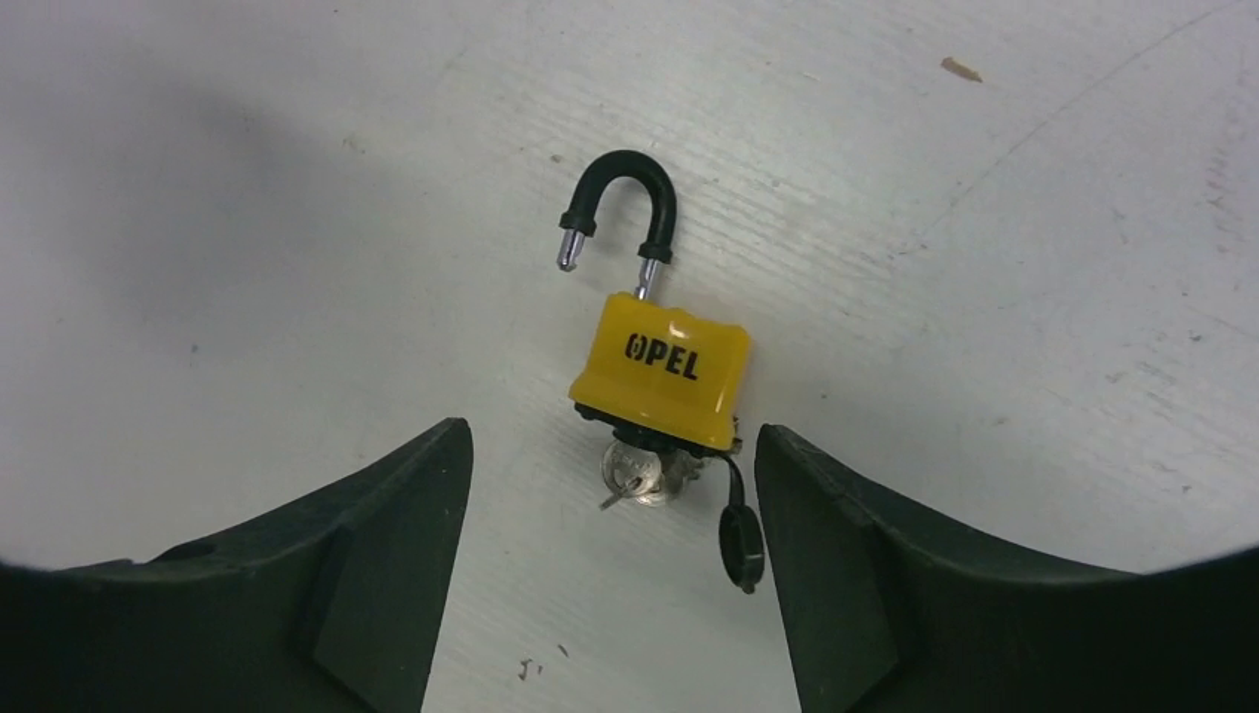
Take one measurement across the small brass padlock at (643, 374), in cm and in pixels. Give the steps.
Physical size ≈ 4.9 cm
Edge pixels: (575, 381), (745, 365)
Size in pixels = √((745 − 575)² + (381 − 365)²) = 171 px
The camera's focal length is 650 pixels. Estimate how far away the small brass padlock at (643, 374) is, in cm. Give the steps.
Distance = focal length × physical size / size in pixels = 650 × 4.9 / 171 = 18.6 cm
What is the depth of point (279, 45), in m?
0.22
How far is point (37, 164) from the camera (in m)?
0.24
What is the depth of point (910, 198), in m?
0.19
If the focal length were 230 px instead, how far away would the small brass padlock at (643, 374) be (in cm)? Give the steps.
Distance = focal length × physical size / size in pixels = 230 × 4.9 / 171 = 6.6 cm
